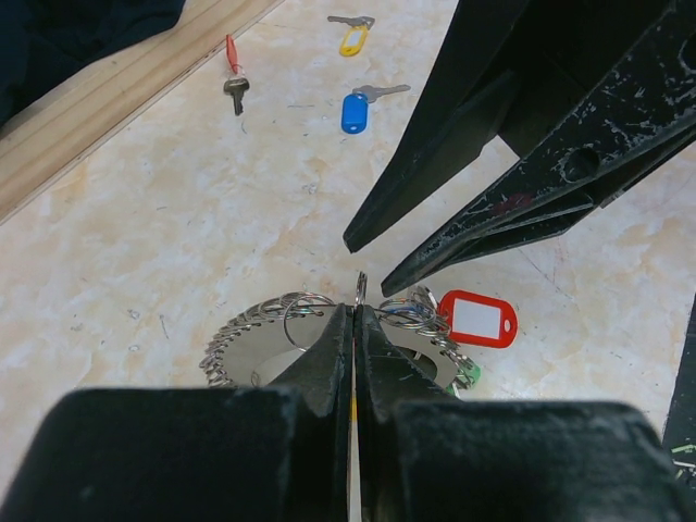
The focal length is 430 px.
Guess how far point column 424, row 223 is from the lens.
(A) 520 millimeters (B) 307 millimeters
B
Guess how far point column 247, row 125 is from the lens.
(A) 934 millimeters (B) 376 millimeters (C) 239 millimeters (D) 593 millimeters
B
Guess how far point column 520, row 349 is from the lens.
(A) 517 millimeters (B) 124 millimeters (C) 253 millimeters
C
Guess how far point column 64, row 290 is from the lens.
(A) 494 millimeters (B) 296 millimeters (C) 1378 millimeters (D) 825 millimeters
B
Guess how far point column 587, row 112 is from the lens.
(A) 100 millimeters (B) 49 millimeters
A
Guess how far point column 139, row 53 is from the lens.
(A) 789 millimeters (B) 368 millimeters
B
